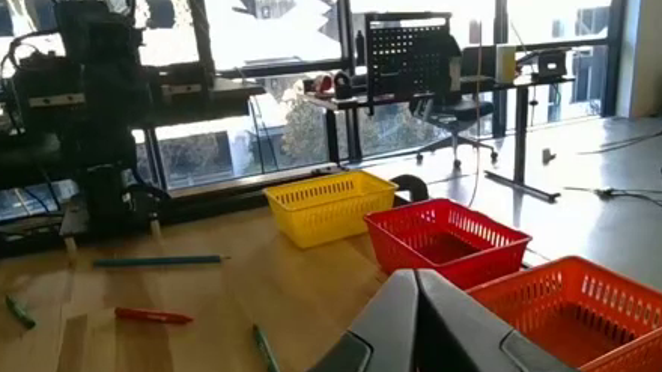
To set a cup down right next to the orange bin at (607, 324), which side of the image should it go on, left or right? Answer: Right.
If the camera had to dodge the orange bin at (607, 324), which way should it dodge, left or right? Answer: Left.
